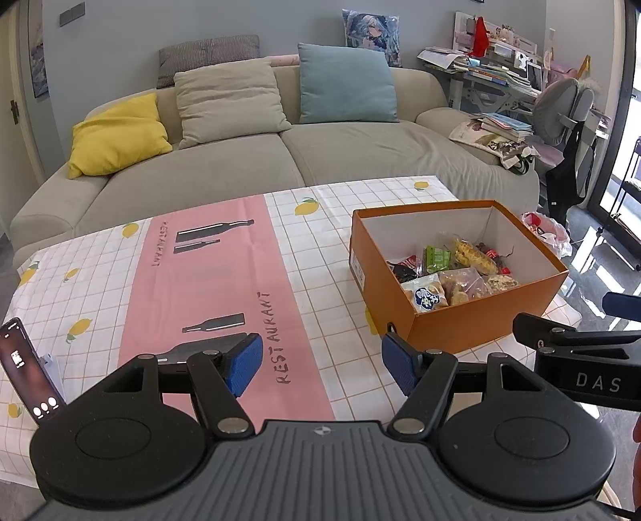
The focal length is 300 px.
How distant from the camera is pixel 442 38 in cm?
127.2

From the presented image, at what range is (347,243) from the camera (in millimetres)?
554

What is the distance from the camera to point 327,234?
0.576 m

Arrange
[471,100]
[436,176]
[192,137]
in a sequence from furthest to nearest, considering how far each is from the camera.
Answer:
[471,100], [192,137], [436,176]

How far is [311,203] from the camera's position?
2.175ft

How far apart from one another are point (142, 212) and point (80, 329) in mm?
383

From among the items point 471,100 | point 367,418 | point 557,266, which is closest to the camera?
point 367,418

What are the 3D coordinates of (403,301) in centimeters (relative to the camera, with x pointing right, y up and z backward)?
(8.6, -3.7, -30.8)

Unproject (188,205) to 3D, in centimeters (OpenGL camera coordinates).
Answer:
(-33.8, 15.6, -69.1)

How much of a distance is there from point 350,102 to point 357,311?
3.403 ft

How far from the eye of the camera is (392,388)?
0.338 meters

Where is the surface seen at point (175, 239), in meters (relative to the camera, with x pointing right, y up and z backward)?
(-0.307, 0.059, -0.571)

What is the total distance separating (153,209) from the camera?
2.223ft

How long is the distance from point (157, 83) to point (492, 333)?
1612mm

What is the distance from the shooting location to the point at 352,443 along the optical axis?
5.5cm

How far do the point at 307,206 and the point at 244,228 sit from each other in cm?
14.9

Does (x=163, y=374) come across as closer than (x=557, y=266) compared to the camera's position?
Yes

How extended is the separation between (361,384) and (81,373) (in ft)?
1.369

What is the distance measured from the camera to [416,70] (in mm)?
1301

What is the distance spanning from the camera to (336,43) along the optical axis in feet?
3.988

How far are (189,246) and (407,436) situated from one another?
1.882ft

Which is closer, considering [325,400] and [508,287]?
[325,400]

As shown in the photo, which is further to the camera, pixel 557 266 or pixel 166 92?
pixel 166 92
